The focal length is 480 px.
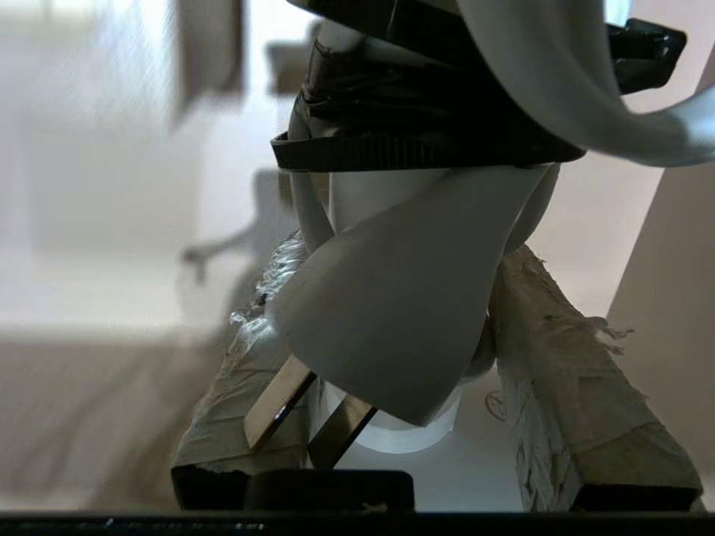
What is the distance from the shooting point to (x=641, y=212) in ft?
1.318

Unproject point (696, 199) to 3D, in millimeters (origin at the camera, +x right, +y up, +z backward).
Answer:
(246, 50, -341)

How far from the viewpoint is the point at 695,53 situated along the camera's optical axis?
12.95 inches

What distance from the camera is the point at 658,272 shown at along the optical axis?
38.3 centimetres

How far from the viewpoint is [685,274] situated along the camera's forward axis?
35.5 centimetres

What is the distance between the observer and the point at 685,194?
352mm

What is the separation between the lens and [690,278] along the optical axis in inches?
13.81

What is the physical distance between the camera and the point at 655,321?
386 millimetres

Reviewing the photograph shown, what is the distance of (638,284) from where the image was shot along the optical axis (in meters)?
0.404

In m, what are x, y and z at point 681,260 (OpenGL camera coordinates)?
(0.246, 0.006, -0.358)

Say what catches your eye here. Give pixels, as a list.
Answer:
- hair dryer (401, 313)
